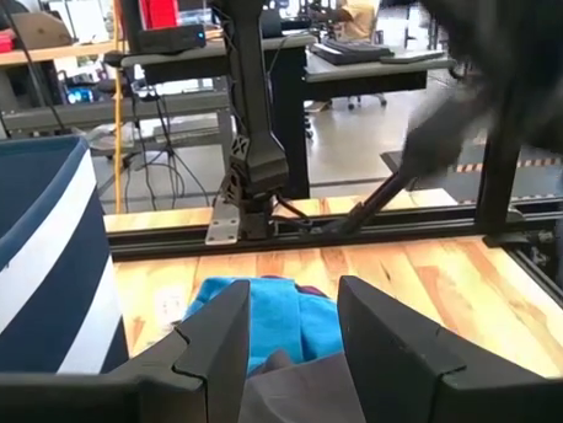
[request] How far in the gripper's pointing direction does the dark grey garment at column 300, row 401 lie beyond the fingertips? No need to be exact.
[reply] around 13 cm
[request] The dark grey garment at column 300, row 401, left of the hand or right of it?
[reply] right
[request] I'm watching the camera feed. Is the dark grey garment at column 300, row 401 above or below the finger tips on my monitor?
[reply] below
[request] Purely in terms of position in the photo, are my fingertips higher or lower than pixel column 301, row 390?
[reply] higher
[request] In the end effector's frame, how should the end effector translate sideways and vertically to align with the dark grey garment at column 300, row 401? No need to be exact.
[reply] right 2 cm, then down 16 cm
